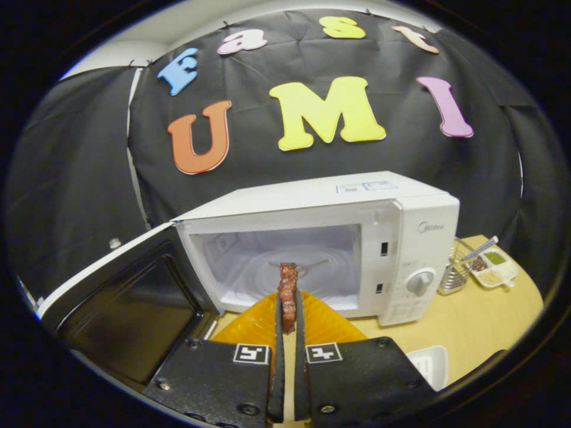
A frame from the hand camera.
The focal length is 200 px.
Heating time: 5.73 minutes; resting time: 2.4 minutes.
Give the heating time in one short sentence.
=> The heating time is 5.73 minutes.
What distance is point [175, 248] from the camera at? Answer in mm. No need to be exact. Just the number.
=> 260
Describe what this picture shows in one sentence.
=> A gripper holds a reddish-brown strip of what looks like food in front of an open white microwave on a table, with colourful letters on a black backdrop behind it.
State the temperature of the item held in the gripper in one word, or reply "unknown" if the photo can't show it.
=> Unknown
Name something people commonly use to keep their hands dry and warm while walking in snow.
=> Waterproof gloves
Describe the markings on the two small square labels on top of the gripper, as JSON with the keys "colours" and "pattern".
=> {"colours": ["black", "white"], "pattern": "blocky square marker"}
